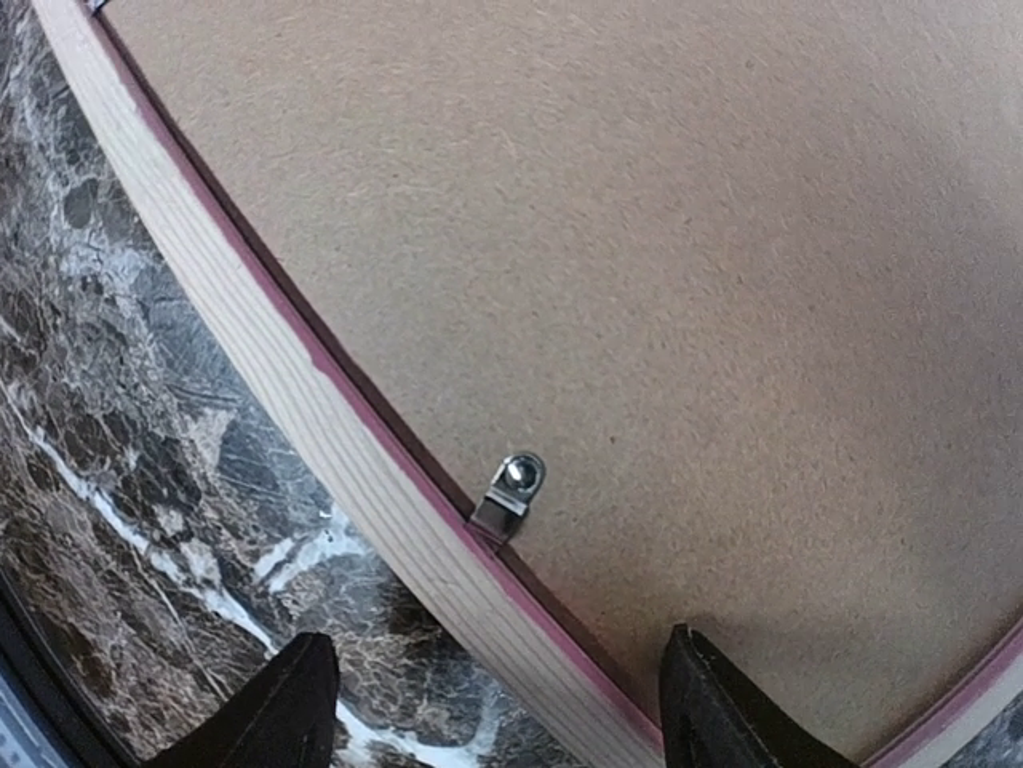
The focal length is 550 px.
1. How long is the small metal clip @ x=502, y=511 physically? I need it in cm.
1.9 centimeters
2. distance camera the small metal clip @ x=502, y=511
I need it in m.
0.098 meters
